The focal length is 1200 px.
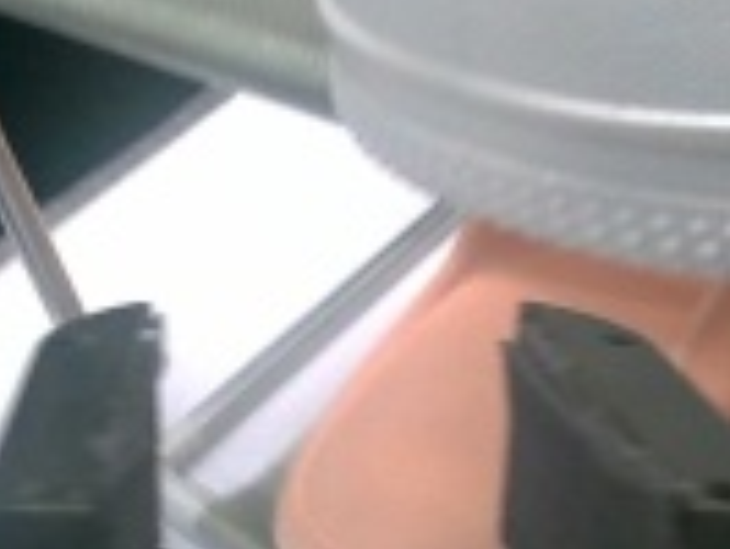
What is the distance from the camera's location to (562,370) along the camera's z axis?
0.316 feet

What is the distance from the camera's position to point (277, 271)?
1.430 ft

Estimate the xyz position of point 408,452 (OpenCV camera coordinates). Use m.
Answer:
(0.011, 0.047, 0.317)

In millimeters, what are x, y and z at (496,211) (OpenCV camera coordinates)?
(12, -6, 118)

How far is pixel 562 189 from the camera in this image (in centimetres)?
11.6

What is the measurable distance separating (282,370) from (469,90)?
0.944ft

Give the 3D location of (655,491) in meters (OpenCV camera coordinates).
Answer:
(0.018, 0.014, 0.078)

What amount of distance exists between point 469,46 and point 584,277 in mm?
255

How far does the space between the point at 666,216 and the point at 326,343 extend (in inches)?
11.61

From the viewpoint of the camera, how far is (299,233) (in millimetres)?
449

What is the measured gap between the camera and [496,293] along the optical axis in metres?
0.36

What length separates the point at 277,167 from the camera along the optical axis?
485 millimetres

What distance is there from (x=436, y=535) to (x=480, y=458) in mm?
26

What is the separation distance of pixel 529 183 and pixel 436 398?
0.22 m

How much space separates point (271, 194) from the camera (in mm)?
472

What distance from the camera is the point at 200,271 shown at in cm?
44.6

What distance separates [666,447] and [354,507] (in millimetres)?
231

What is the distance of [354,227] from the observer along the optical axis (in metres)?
0.45
